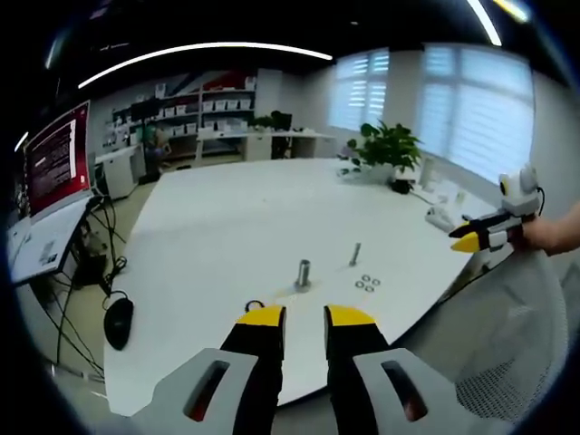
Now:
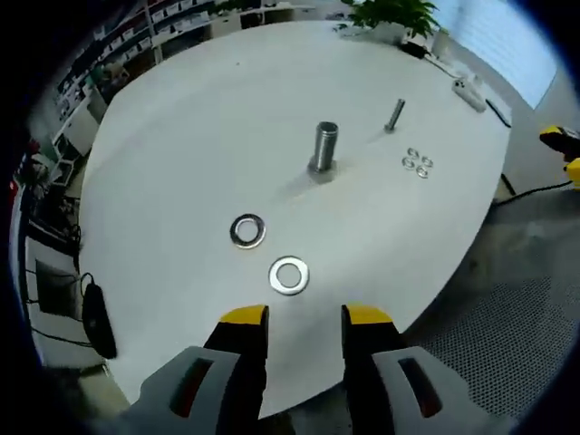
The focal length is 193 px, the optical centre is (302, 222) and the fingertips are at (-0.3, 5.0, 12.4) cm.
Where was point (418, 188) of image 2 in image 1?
[363, 298]
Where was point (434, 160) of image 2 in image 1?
[382, 281]
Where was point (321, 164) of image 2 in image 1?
[301, 282]
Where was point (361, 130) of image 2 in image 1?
[332, 263]
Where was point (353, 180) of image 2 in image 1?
[321, 292]
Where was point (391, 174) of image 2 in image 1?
[346, 291]
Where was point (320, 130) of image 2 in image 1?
[301, 264]
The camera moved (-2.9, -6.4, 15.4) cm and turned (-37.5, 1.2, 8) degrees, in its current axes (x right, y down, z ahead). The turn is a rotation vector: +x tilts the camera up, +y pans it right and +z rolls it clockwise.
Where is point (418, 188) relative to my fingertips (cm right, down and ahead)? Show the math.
Same point in image 1: (363, 298)
Lens distortion: too large to triangulate
Depth ~ 20.9 cm
Right of the camera ~ 14.7 cm
Down from the camera ~ -4.3 cm
Offset = (right, down, depth) - fingertips = (14.7, -4.3, 20.9) - (-0.3, 5.0, 12.4) = (15.0, -9.3, 8.5) cm
Would the fingertips close on that exact spot? no
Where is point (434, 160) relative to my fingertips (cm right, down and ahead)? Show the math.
Same point in image 1: (382, 281)
Lens distortion: too large to triangulate
Depth ~ 22.9 cm
Right of the camera ~ 19.9 cm
Down from the camera ~ -9.2 cm
Offset = (right, down, depth) - fingertips = (19.9, -9.2, 22.9) - (-0.3, 5.0, 12.4) = (20.2, -14.2, 10.5) cm
Would the fingertips close on that exact spot? no
